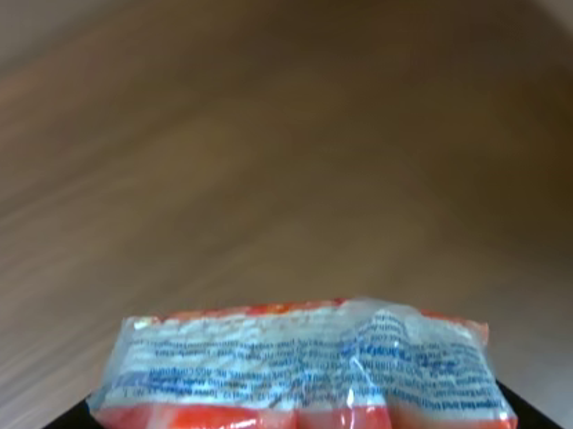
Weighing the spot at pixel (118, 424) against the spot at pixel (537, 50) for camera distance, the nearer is the spot at pixel (118, 424).
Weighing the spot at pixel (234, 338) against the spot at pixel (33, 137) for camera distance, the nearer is the spot at pixel (234, 338).
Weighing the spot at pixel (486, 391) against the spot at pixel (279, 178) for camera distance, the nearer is the spot at pixel (486, 391).
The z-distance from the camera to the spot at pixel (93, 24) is 41.0 cm.
